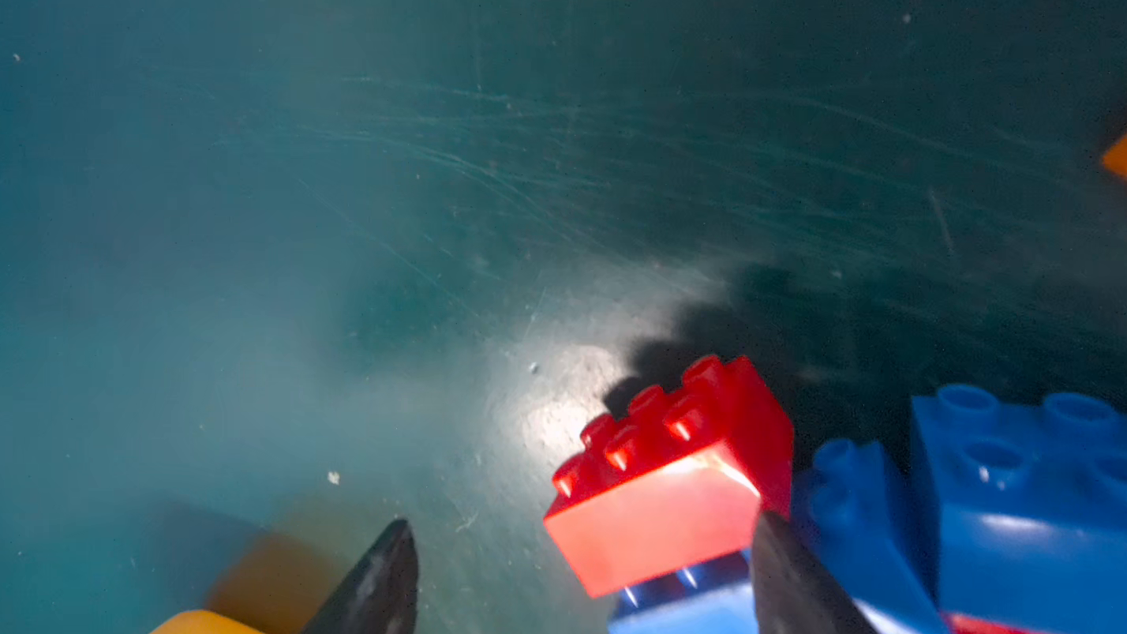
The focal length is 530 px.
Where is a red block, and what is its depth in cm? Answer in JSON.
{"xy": [675, 474], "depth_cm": 10.2}
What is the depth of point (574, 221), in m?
0.130
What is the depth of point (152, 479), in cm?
25.4
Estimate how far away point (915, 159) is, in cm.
9.8
